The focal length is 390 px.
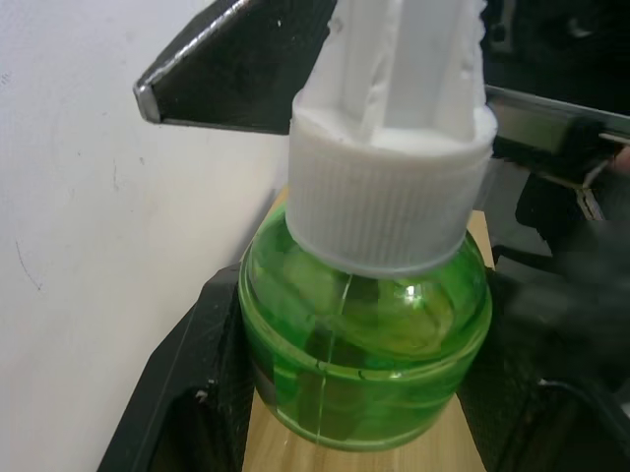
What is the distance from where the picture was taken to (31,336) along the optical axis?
227 millimetres

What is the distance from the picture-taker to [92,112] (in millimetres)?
261

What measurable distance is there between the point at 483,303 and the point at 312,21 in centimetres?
5.5

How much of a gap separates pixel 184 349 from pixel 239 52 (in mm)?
48

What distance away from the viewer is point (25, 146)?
8.32 inches

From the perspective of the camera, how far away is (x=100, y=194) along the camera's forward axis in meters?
0.278

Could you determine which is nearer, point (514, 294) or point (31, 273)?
point (514, 294)

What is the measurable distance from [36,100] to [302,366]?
24.1 cm

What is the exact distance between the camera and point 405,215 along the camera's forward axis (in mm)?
51

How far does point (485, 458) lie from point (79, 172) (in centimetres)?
27.7

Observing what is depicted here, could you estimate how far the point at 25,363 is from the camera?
224 millimetres

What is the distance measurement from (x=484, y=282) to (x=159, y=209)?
34.1 centimetres

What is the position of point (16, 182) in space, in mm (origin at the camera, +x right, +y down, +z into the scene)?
(-163, -29, 208)

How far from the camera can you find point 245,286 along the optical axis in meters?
0.066

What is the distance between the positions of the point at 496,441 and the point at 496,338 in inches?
0.70

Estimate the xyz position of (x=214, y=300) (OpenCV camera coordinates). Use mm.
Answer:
(-18, 11, 69)

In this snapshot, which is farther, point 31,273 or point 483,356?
point 31,273

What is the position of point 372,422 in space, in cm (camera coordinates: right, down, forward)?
(1.0, 3.2, 6.5)

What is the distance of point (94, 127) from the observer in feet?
0.866

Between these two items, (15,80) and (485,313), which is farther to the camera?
(15,80)

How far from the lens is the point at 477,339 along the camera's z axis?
0.208 ft
